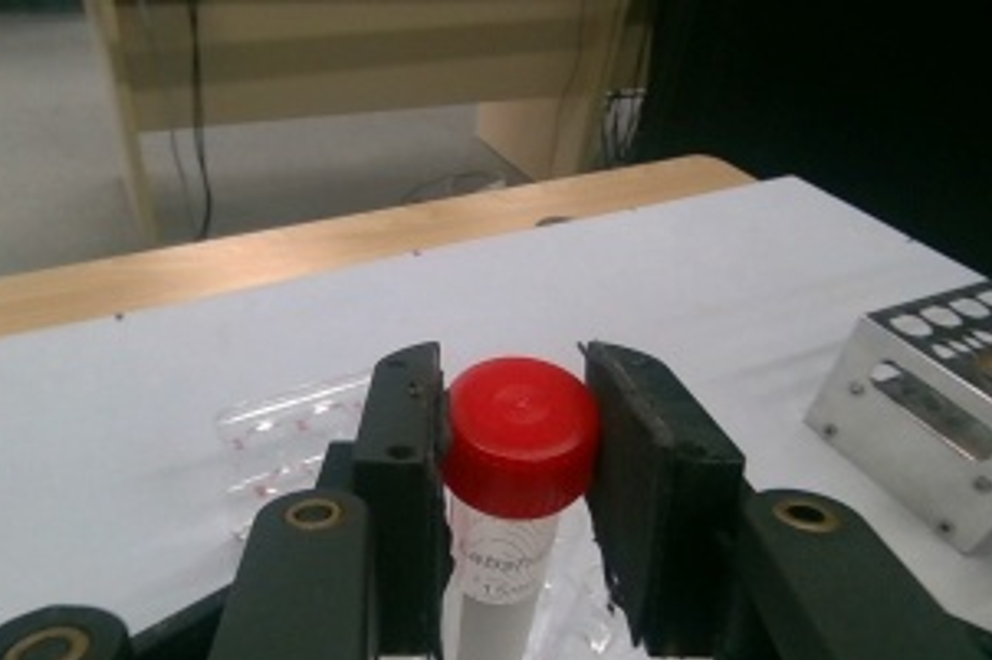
- The red cap: how wide?
- 2.0 cm
- How far from the camera would you say the red cap is?
Options: 6.9 cm | 10.1 cm
- 10.1 cm
